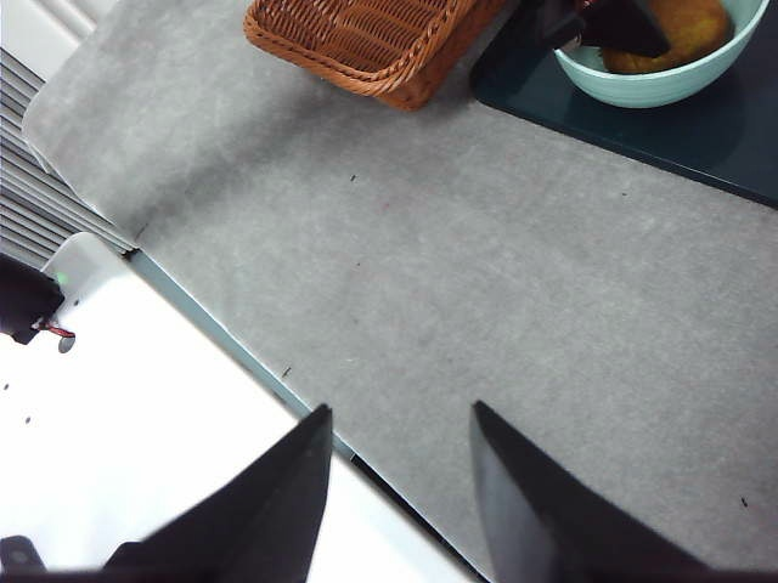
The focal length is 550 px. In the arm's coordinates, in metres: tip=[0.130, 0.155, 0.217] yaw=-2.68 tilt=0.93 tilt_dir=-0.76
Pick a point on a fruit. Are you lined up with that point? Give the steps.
Fruit: pixel (667, 28)
Going straight down, the gripper lands at: (557, 509)
Gap right in the picture ≈ 0.103 m
Gap up in the picture ≈ 0.249 m
Picture right, in the arm's axes = (cos(yaw), sin(yaw)) = (cos(-2.68), sin(-2.68)) = (-0.895, -0.445)
Picture up, in the arm's axes = (-sin(yaw), cos(yaw)) = (0.445, -0.895)
Move = gap right × picture right + gap up × picture up = 0.103 × (-0.895, -0.445) + 0.249 × (0.445, -0.895) = (0.019, -0.269) m
Goal = tip + move = (0.130, 0.155) + (0.019, -0.269) = (0.149, -0.114) m
Length of the move = √(0.019² + (-0.269)²) = 0.270 m
Lined up (within 0.02 m)? 0.270 ≥ 0.02, so no
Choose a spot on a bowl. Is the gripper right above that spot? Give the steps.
Bowl: pixel (655, 81)
Going straight down, the gripper lands at: (557, 509)
Gap right in the picture ≈ 0.089 m
Gap up in the picture ≈ 0.208 m
Picture right, in the arm's axes = (cos(yaw), sin(yaw)) = (cos(-2.68), sin(-2.68)) = (-0.895, -0.445)
Picture up, in the arm's axes = (-sin(yaw), cos(yaw)) = (0.445, -0.895)
Move = gap right × picture right + gap up × picture up = 0.089 × (-0.895, -0.445) + 0.208 × (0.445, -0.895) = (0.013, -0.226) m
Goal = tip + move = (0.130, 0.155) + (0.013, -0.226) = (0.143, -0.071) m
Length of the move = √(0.013² + (-0.226)²) = 0.226 m
Lined up (within 0.02 m)? 0.226 ≥ 0.02, so no
